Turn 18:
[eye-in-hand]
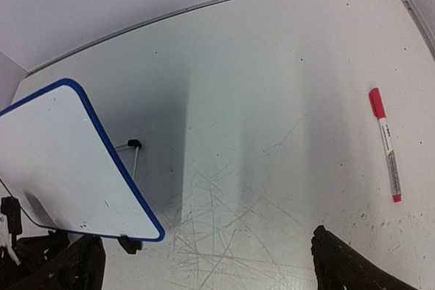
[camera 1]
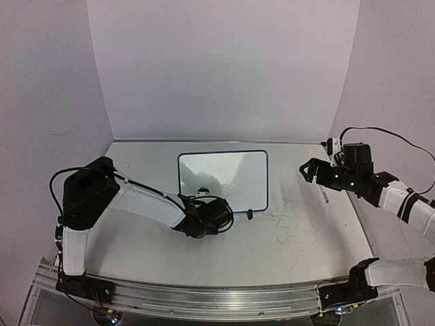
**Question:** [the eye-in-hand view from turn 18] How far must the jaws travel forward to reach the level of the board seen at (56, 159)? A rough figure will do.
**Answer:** 14 cm.

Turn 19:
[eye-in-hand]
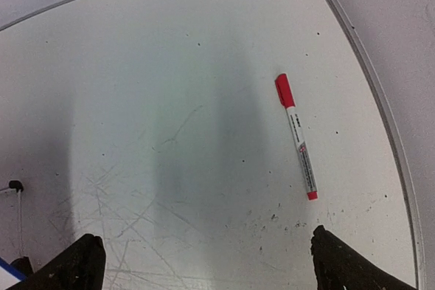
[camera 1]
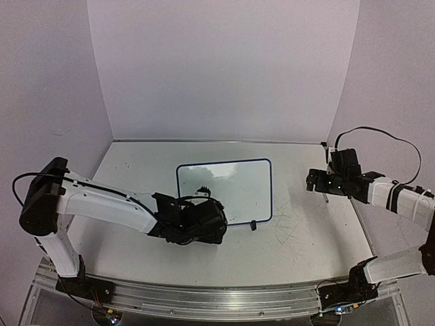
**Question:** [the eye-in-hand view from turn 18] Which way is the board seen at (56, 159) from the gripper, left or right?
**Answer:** Left.

